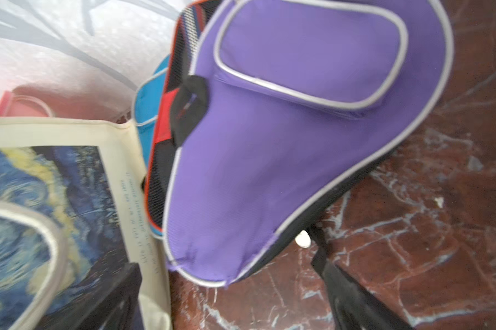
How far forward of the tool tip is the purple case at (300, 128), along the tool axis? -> 0.083 metres.
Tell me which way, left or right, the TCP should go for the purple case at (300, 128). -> Right.
